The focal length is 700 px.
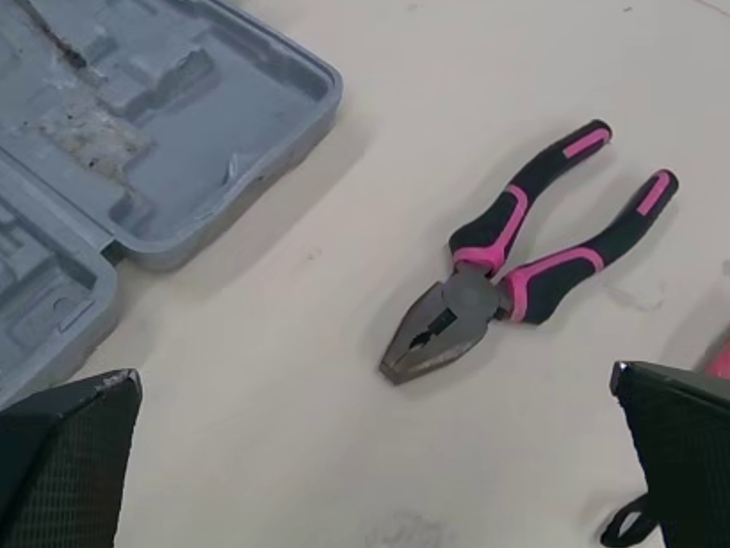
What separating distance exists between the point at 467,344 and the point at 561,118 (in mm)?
141

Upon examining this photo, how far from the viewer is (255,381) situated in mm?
251

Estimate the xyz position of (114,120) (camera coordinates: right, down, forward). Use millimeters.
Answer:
(-108, -67, 297)

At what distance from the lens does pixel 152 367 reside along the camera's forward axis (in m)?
0.25

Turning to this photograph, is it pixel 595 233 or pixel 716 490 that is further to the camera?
pixel 595 233

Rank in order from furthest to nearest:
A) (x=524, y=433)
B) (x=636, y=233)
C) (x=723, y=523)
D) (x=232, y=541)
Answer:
1. (x=636, y=233)
2. (x=524, y=433)
3. (x=232, y=541)
4. (x=723, y=523)

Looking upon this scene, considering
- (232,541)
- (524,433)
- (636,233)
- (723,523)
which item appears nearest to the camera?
(723,523)

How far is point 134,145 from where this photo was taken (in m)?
0.29

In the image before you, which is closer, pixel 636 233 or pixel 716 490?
pixel 716 490

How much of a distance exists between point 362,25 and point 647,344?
0.20 meters

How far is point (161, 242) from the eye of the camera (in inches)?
10.06

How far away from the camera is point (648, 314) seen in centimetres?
28.6

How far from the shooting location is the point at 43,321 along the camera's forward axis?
24.1 centimetres

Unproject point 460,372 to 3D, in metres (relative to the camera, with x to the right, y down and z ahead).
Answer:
(0.036, 0.037, 0.263)

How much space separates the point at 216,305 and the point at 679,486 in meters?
0.20

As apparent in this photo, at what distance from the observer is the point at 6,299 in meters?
0.24

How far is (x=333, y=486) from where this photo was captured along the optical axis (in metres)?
0.24

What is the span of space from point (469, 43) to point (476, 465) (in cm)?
21.6

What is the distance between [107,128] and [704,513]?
27.5cm

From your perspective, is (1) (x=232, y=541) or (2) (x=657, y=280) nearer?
(1) (x=232, y=541)

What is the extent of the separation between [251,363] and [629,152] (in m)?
0.20

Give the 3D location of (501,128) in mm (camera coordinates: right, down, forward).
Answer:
(62, -67, 331)

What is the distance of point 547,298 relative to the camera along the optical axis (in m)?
0.27
